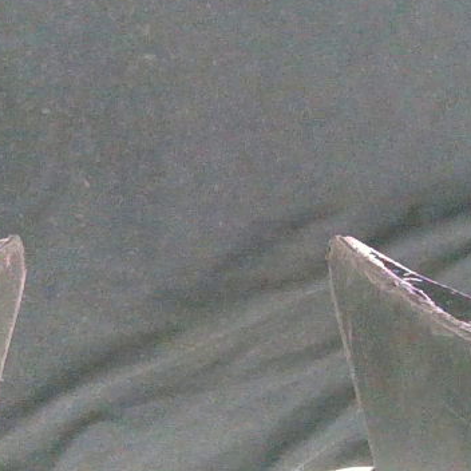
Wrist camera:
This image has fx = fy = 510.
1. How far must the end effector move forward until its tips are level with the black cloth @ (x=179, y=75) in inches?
About 4.6 inches.
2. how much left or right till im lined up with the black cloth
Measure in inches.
0.1 inches to the right.
